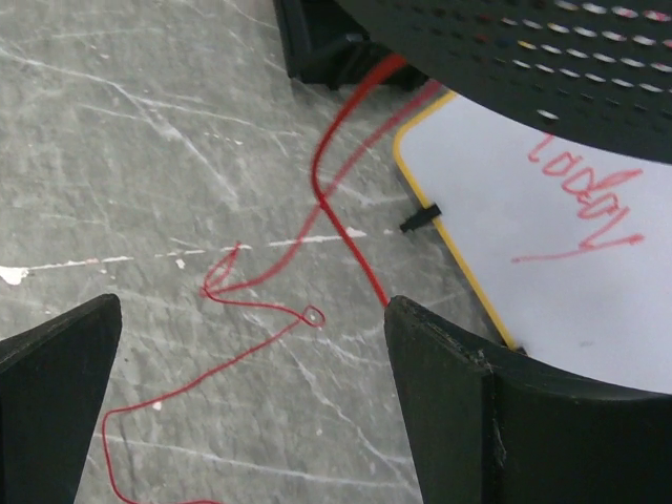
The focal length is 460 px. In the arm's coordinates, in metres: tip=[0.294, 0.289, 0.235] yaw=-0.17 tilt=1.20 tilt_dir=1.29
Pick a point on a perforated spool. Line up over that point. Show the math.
Perforated spool: pixel (587, 68)
Going straight down, the gripper lands at: (184, 361)
Gap right in the picture ≈ 0.042 m
Gap up in the picture ≈ 0.031 m
Picture right, in the arm's axes = (cos(yaw), sin(yaw)) = (cos(-0.17), sin(-0.17)) = (0.986, -0.169)
Picture up, in the arm's axes = (-sin(yaw), cos(yaw)) = (0.169, 0.986)
Move = gap right × picture right + gap up × picture up = 0.042 × (0.986, -0.169) + 0.031 × (0.169, 0.986) = (0.047, 0.023) m
New position = tip + move = (0.294, 0.289) + (0.047, 0.023) = (0.341, 0.312) m
Length of the move = √(0.047² + 0.023²) = 0.052 m
Lined up before the move (within 0.02 m)? 0.052 ≥ 0.02, so no
